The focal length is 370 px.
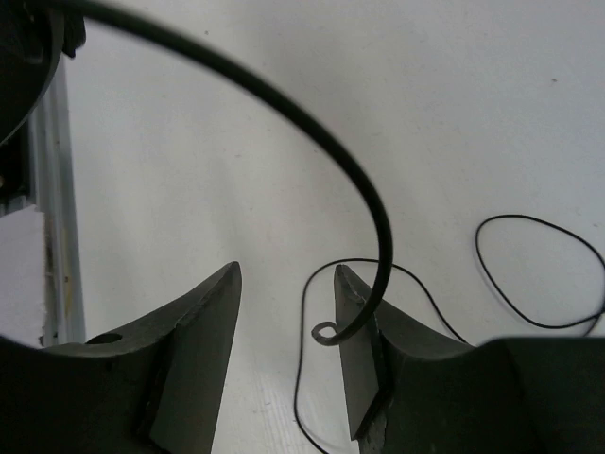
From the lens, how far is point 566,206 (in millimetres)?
324

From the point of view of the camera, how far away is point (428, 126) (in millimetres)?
375

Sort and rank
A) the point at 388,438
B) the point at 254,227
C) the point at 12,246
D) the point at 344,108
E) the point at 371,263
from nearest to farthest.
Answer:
the point at 388,438 < the point at 371,263 < the point at 254,227 < the point at 344,108 < the point at 12,246

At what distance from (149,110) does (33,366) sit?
0.474 meters

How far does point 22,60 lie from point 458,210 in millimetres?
327

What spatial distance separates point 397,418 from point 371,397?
0.054ft

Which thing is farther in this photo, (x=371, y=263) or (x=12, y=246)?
(x=12, y=246)

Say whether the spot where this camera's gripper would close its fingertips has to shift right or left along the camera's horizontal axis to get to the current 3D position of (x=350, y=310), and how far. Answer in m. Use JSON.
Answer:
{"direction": "right", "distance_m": 0.021}

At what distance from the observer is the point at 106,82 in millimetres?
486

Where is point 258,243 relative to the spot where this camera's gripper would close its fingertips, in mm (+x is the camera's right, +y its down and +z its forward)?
(-38, -6, 220)

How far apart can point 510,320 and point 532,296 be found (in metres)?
0.028

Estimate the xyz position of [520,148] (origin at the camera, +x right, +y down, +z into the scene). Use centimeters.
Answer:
(20.7, -8.0, 34.9)

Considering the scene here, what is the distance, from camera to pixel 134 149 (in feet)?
1.442

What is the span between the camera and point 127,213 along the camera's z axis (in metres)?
0.411

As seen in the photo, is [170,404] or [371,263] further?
[371,263]

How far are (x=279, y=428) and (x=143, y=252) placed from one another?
0.224 m

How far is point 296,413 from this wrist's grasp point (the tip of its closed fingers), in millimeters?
212

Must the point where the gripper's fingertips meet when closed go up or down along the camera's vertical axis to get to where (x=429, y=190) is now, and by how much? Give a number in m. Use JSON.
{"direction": "up", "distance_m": 0.057}

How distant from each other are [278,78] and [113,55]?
248 mm

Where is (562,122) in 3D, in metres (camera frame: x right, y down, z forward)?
(0.248, -0.105, 0.349)

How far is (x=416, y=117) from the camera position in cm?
38.1

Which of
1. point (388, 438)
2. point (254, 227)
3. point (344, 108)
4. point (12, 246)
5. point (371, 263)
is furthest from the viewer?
point (12, 246)

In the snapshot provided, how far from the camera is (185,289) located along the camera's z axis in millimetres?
368

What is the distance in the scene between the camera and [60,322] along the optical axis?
38.9 centimetres

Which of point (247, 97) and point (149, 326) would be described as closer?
point (149, 326)

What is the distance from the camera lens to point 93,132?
46.1 cm

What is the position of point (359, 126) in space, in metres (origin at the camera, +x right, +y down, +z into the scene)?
(0.060, -0.112, 0.390)
